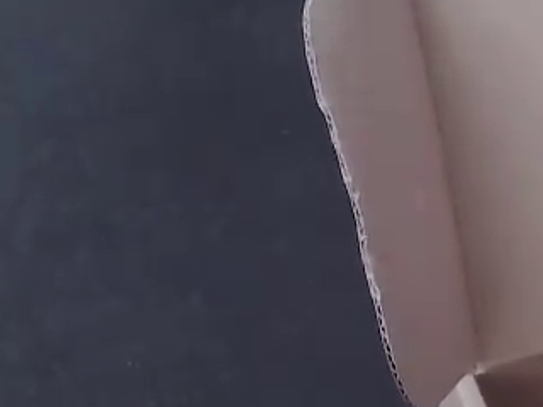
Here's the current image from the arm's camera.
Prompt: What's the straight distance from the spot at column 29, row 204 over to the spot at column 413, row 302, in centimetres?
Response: About 24.5 centimetres

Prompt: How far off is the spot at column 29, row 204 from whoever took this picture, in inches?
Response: About 15.4 inches

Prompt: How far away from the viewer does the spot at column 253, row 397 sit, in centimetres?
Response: About 33.8 centimetres

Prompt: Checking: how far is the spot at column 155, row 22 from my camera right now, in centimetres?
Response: About 45.9 centimetres

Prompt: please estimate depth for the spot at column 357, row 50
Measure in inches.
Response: About 7.3 inches

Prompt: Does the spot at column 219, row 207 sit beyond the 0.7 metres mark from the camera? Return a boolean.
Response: False

